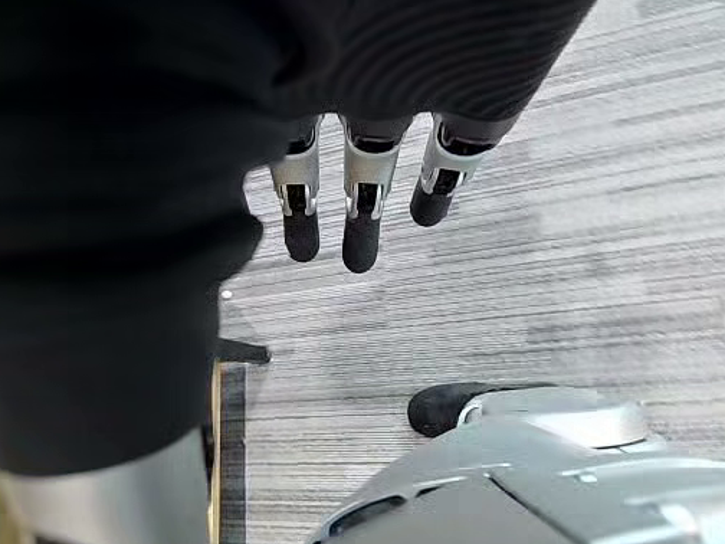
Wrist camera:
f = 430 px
The camera sees point (95, 131) at a depth of 4 cm.
In camera coordinates, point (696, 131) has a depth of 53 cm.
In this image, the depth of point (215, 219) is roughly 5 cm.
The direct distance between point (95, 131) and point (597, 179) works out to 61 cm.
As far as I can tell, point (580, 479) is 14 cm from the camera.
